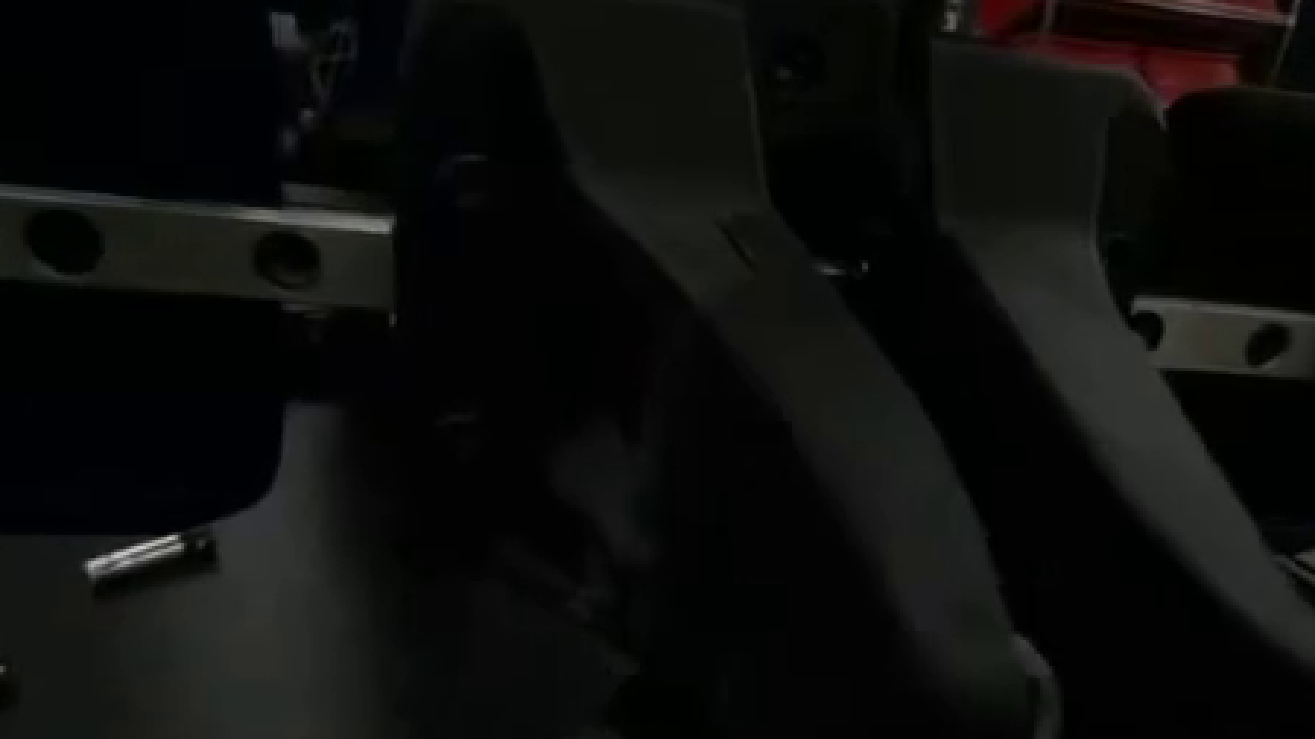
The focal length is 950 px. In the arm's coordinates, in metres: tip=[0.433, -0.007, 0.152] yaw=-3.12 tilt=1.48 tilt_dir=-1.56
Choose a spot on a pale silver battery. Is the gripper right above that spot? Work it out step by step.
Pale silver battery: pixel (112, 568)
Where the gripper would land: (845, 621)
Gap right in the image ≈ -0.228 m
Gap up in the image ≈ 0.200 m
Image right, in the arm's axes = (cos(yaw), sin(yaw)) = (cos(-3.12), sin(-3.12)) = (-1.000, -0.022)
Image up, in the arm's axes = (-sin(yaw), cos(yaw)) = (0.022, -1.000)
Move = gap right * image right + gap up * image up = -0.228 * (-1.000, -0.022) + 0.200 * (0.022, -1.000) = (0.232, -0.195) m
New position = tip + move = (0.433, -0.007) + (0.232, -0.195) = (0.665, -0.202) m
Distance to move = sqrt(0.232^2 + (-0.195)^2) = 0.303 m
Lined up (within 0.02 m)? 0.303 >= 0.02, so no
